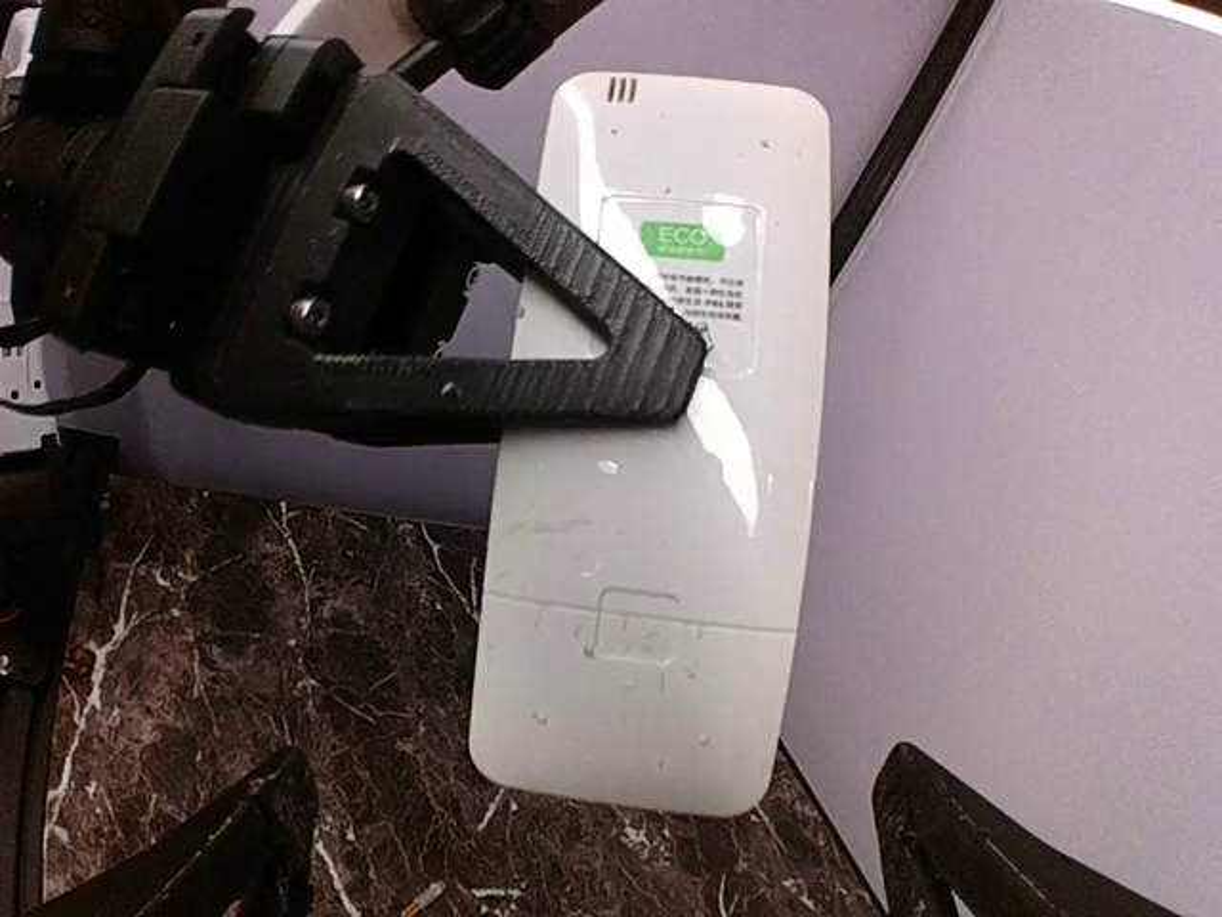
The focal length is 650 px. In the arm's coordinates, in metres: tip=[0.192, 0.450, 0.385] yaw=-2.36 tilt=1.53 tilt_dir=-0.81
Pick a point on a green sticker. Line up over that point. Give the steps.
Green sticker: at (669, 239)
Going straight down, the gripper lands: below the picture
Gap right in the picture: about -0.022 m
Gap up in the picture: about 0.054 m
Picture right, in the arm's axes = (cos(yaw), sin(yaw)) = (cos(-2.36), sin(-2.36)) = (-0.710, -0.704)
Picture up, in the arm's axes = (-sin(yaw), cos(yaw)) = (0.704, -0.710)
Move = gap right * picture right + gap up * picture up = -0.022 * (-0.710, -0.704) + 0.054 * (0.704, -0.710) = (0.054, -0.023) m
Target = tip + move = (0.192, 0.450) + (0.054, -0.023) = (0.246, 0.427) m
Length of the move = sqrt(0.054^2 + (-0.023)^2) = 0.059 m
Already lined up (within 0.02 m)? 0.059 >= 0.02, so no
